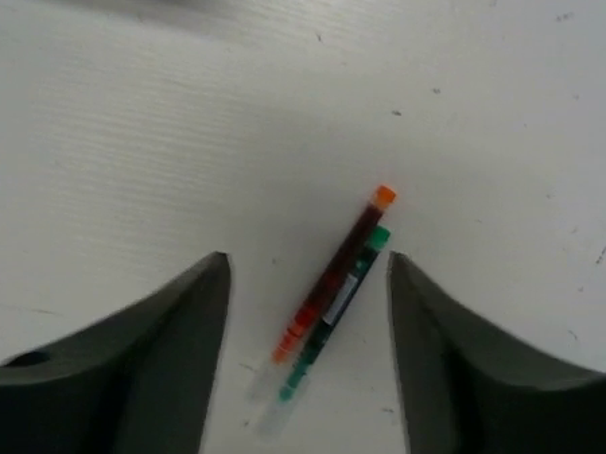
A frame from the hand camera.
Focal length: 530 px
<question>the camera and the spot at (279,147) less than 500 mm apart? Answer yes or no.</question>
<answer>yes</answer>
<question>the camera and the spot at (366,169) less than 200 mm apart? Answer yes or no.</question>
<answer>no</answer>
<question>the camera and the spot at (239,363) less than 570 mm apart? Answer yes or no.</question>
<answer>yes</answer>
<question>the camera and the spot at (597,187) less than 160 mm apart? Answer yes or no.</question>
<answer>no</answer>
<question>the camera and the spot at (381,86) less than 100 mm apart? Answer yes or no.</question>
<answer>no</answer>
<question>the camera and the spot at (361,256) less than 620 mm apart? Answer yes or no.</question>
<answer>yes</answer>
